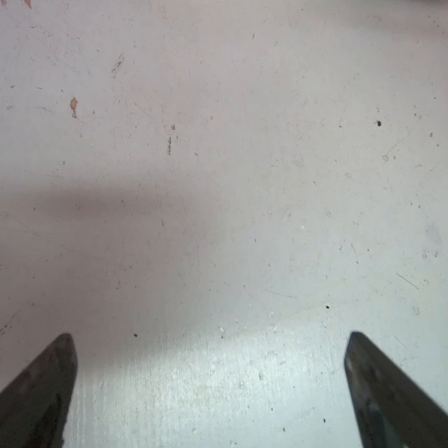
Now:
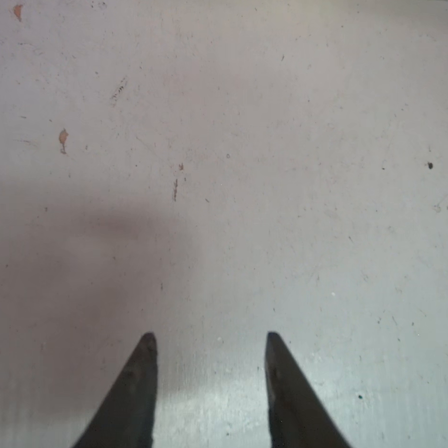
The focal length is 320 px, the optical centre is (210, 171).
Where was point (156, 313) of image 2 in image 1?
[159, 244]
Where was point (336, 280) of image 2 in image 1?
[304, 216]
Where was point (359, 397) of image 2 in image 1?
[326, 307]
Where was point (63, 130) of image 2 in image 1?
[73, 98]
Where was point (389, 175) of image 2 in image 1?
[345, 132]
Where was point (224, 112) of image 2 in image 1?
[207, 82]
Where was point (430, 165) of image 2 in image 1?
[379, 123]
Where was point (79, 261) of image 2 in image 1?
[94, 204]
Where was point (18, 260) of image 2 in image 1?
[44, 204]
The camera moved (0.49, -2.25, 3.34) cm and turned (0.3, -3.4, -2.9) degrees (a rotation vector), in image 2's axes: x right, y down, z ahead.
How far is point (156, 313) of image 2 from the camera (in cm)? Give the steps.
In image 1: (159, 244)
Lens distortion: small, but non-square pixels can throw off triangulation
Estimated depth ≈ 14.5 cm
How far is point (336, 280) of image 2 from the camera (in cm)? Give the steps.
In image 1: (304, 216)
Lens distortion: small, but non-square pixels can throw off triangulation
Estimated depth ≈ 17.1 cm
